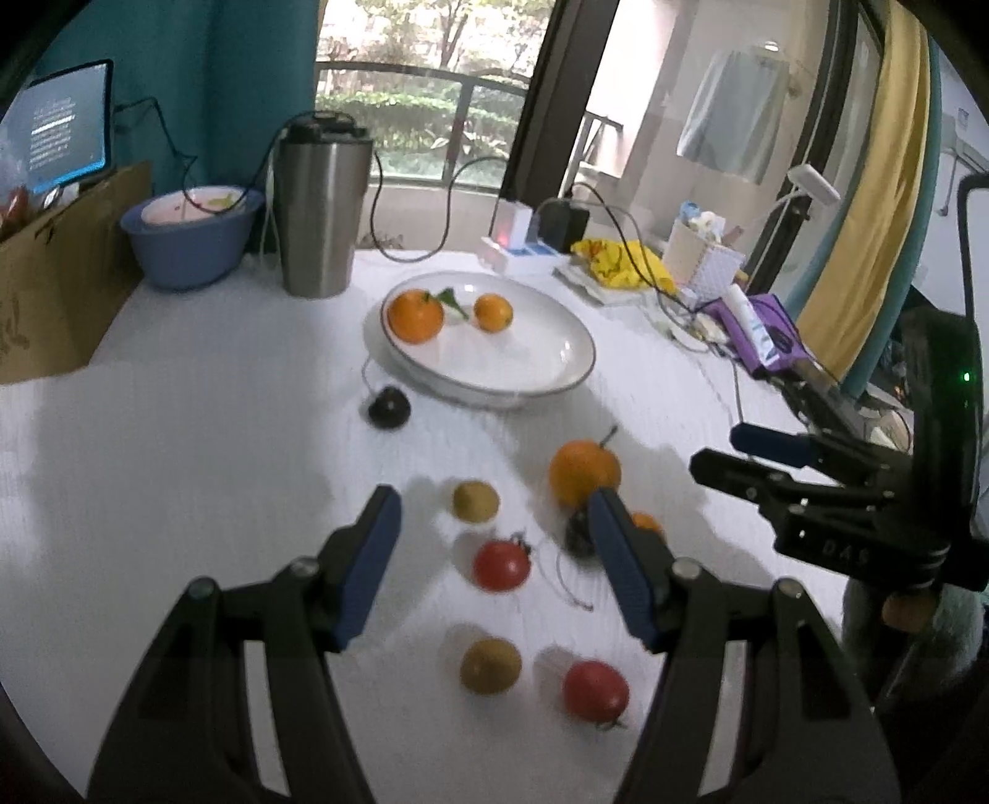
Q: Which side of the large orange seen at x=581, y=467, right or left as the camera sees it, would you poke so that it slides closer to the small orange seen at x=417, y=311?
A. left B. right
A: B.
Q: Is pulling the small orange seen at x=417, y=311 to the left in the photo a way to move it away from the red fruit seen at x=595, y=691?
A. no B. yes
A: B.
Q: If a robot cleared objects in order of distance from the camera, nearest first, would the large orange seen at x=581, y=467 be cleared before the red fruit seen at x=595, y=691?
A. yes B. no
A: B.
